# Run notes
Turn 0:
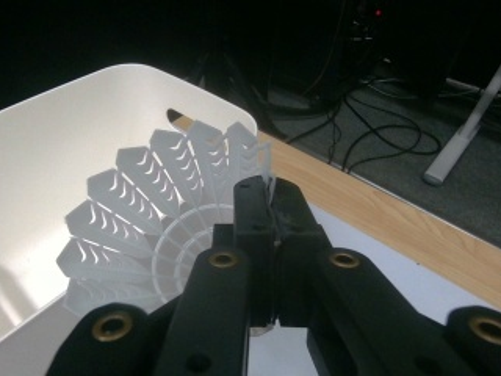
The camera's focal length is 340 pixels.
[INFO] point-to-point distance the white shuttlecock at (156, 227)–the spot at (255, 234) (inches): 3.8
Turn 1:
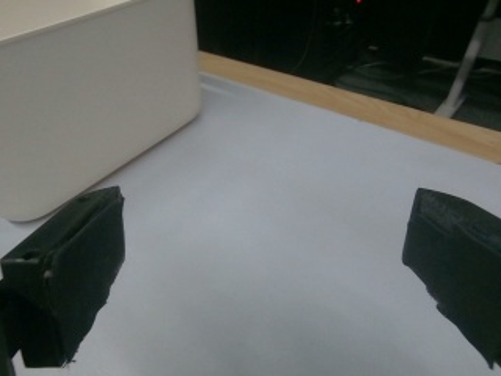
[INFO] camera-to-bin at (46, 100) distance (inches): 9.3
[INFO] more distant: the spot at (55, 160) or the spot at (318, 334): spot at (55, 160)
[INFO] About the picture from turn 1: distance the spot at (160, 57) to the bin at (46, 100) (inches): 4.4
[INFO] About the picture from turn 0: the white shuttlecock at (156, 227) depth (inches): 6.4
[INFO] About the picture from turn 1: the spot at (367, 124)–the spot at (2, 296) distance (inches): 15.1
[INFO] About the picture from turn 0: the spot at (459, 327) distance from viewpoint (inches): 2.3
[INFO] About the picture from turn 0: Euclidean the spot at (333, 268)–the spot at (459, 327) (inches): 0.9
